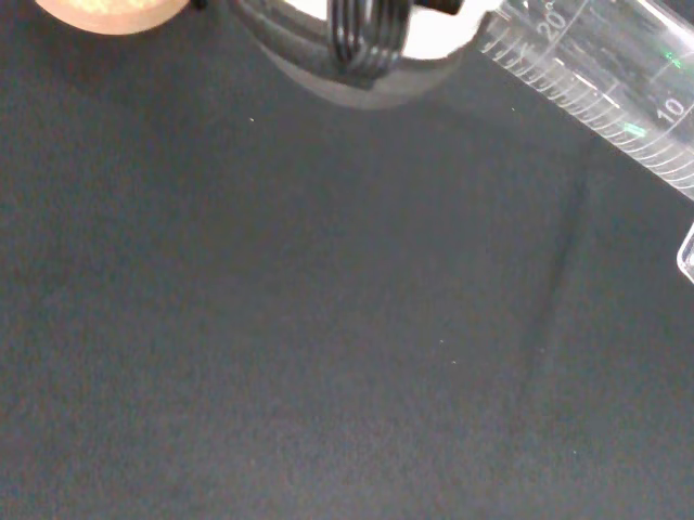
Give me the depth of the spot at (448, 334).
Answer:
Roughly 32.0 centimeters from the viewpoint.
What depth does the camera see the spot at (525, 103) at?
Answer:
It's 32.0 centimeters away.
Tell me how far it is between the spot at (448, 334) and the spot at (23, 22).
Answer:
Looks like 22.6 centimeters.
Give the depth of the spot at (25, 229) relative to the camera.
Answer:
26.8 centimeters or so.
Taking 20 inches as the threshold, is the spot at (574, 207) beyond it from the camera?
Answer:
no
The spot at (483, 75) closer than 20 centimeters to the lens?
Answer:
no
